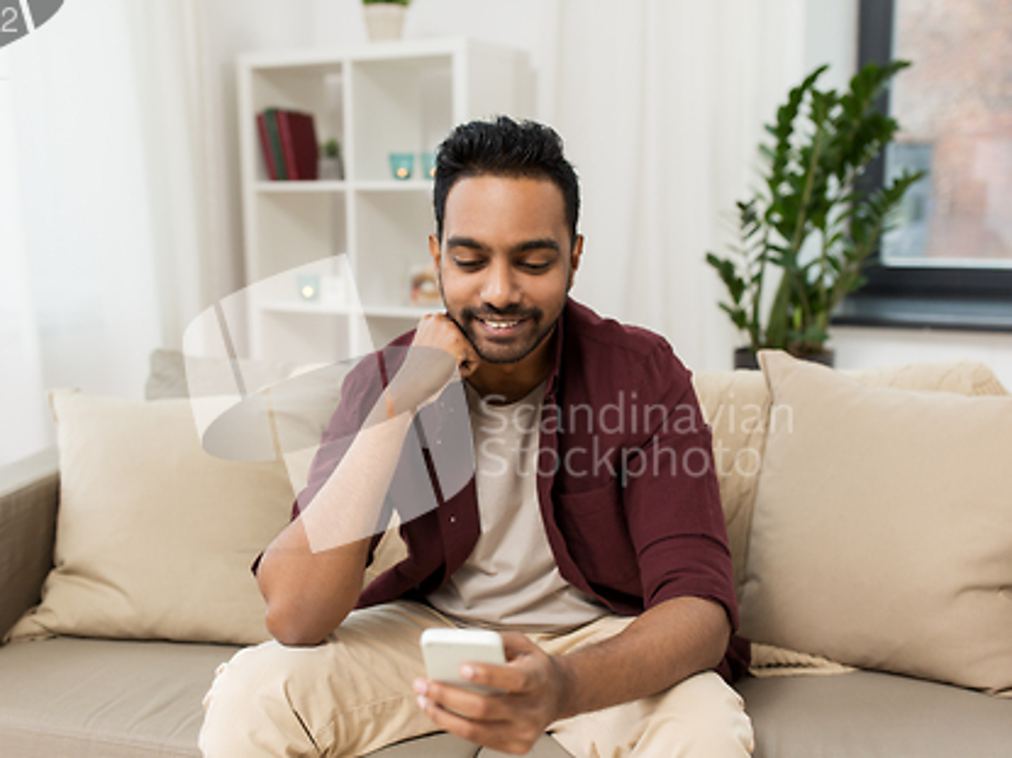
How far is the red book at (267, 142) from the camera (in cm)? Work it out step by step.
Opposite edges: (258, 112), (274, 180)
Real size ≈ 20.7 cm
Size in the image = √((274 - 258)² + (180 - 112)²) = 70 px
Focal length ≈ 1020 px
Depth = focal length × real size / size in the image = 1020 × 20.7 / 70 = 301.6 cm
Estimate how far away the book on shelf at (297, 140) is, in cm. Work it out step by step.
Opposite edges: (294, 110), (305, 180)
Real size ≈ 21.0 cm
Size in the image = √((305 - 294)² + (180 - 110)²) = 71 px
Depth = focal length × real size / size in the image = 1020 × 21.0 / 71 = 301.7 cm
